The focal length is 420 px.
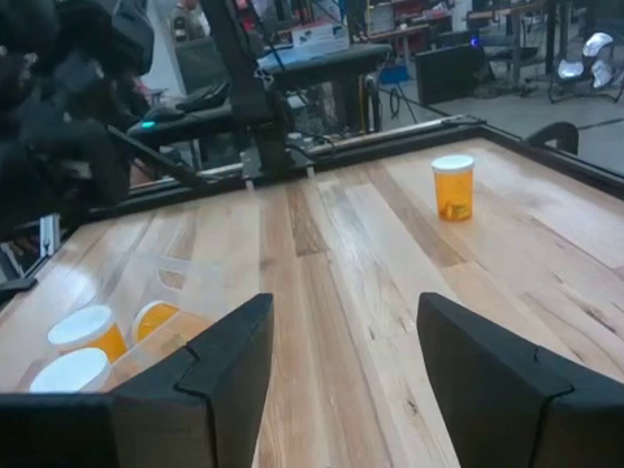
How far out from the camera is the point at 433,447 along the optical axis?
24.6 centimetres

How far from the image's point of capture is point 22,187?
0.862 feet

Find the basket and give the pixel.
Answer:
[187,282]

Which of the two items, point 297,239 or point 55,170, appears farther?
point 297,239

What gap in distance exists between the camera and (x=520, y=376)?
0.06 metres

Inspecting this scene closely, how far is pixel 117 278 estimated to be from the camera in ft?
1.71

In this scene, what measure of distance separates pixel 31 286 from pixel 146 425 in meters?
0.62

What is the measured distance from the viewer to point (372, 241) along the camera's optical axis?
48.7 cm

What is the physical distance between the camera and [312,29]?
1.25 metres

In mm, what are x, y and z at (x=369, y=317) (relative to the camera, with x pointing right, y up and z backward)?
(50, -72, -364)

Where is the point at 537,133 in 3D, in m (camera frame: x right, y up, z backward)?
(0.326, 0.146, -0.612)

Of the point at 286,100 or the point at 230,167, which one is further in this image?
the point at 230,167

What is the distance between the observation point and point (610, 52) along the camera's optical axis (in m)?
3.54

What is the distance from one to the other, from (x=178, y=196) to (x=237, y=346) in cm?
71.4

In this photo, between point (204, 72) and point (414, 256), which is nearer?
point (414, 256)

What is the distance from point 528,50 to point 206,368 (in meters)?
4.70

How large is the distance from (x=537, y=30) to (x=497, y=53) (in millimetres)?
367

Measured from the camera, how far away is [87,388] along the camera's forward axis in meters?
0.24
